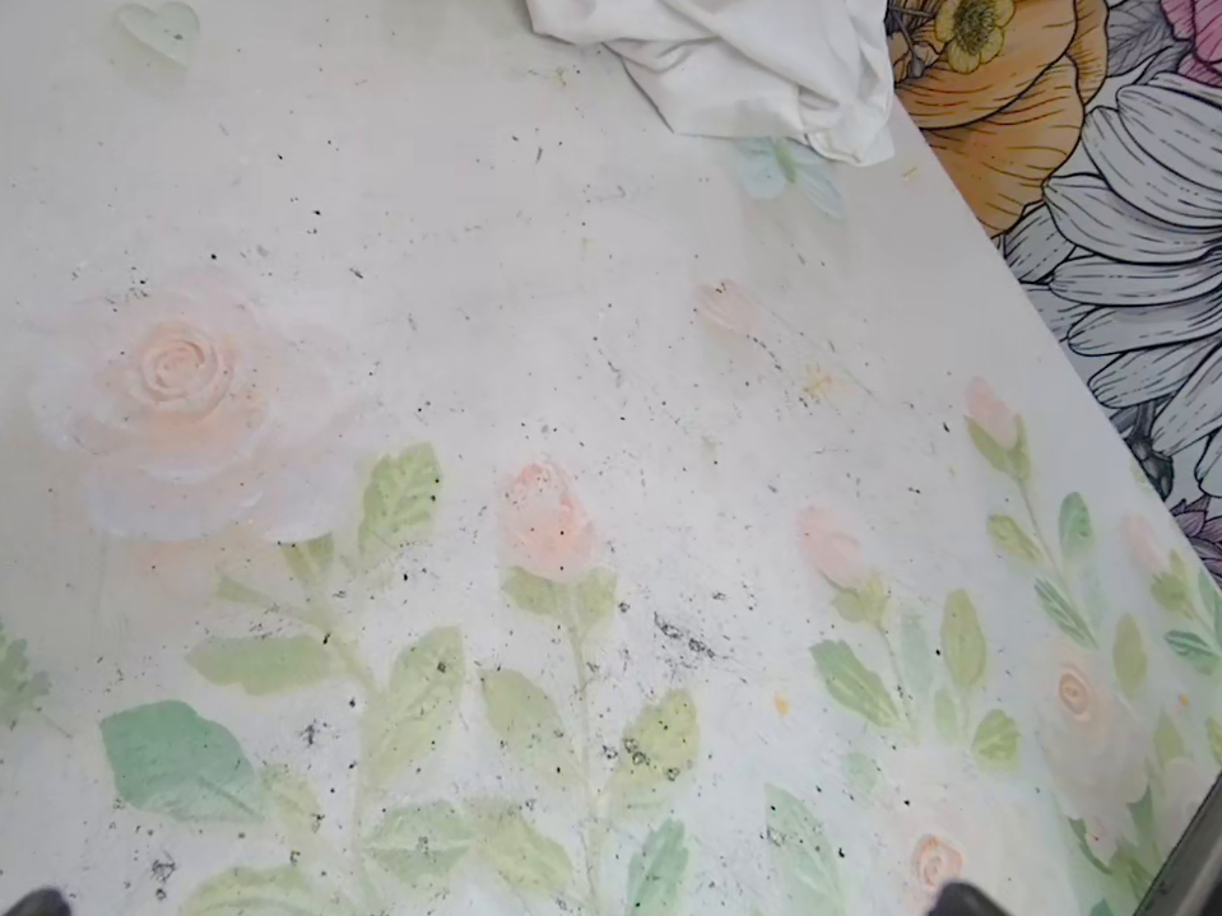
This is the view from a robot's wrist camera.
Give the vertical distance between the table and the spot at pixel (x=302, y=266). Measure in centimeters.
0.0 cm.

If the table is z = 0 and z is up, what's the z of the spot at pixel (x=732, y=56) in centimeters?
4.4 cm.

